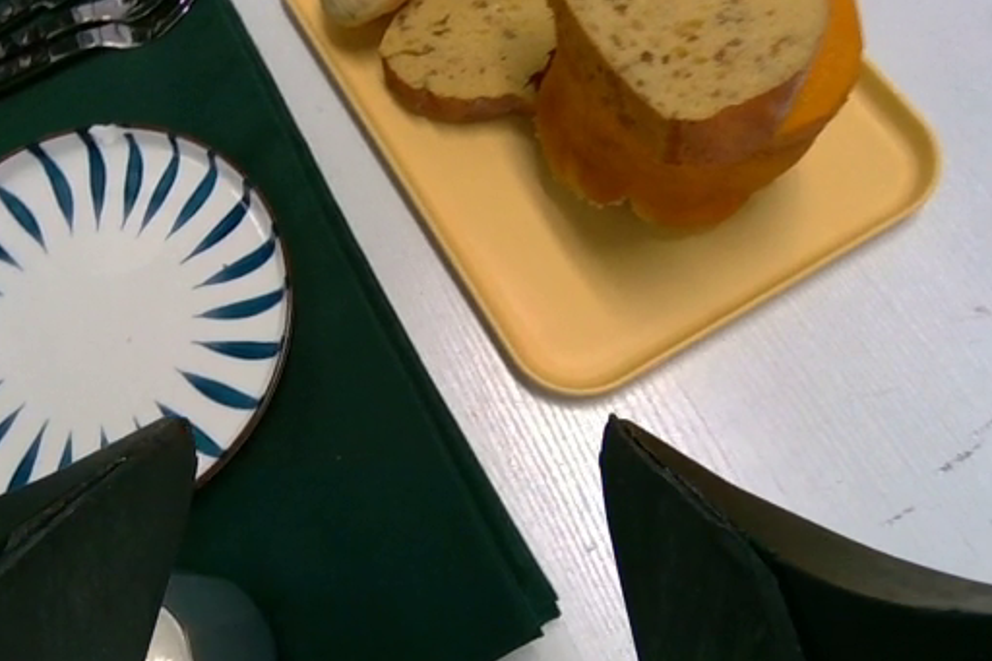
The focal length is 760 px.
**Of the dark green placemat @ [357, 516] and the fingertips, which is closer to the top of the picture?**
the fingertips

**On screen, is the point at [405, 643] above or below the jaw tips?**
below

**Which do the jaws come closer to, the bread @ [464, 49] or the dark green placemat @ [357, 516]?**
dark green placemat

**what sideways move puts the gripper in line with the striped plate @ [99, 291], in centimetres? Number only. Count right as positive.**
-15.5

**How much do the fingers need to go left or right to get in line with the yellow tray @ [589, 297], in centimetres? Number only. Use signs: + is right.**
8.0

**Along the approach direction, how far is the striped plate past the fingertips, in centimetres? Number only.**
17.3

